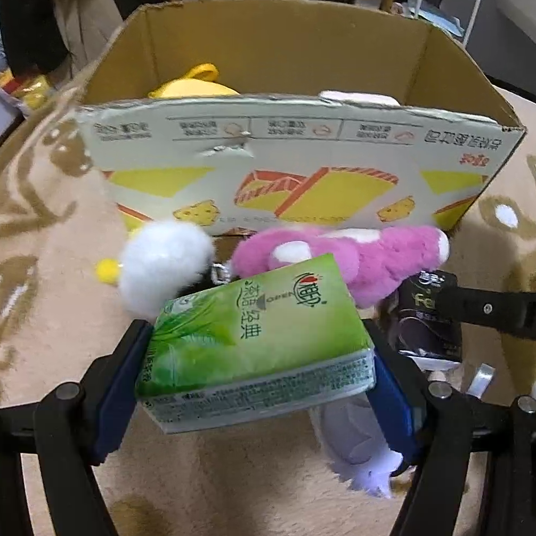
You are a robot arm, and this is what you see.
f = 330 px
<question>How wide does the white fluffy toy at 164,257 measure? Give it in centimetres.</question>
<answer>6 centimetres</answer>
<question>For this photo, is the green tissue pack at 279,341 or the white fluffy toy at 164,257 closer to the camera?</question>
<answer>the green tissue pack</answer>
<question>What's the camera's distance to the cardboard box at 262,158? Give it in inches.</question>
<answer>6 inches</answer>
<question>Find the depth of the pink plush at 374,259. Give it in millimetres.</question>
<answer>160 millimetres</answer>
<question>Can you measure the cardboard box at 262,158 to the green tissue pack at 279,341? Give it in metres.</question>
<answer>0.10 metres</answer>
